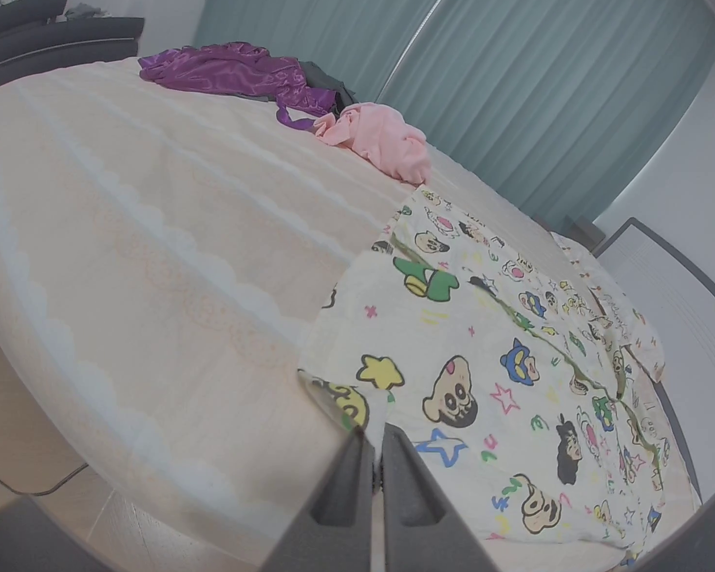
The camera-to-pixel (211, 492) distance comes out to 6.7 cm.
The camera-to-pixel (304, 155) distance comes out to 28.7 cm.
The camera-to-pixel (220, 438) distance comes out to 7.7 cm.
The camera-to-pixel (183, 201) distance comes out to 14.1 cm.
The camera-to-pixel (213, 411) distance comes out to 8.1 cm.
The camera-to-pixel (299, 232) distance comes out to 17.3 cm.
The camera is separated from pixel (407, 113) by 134.8 cm.
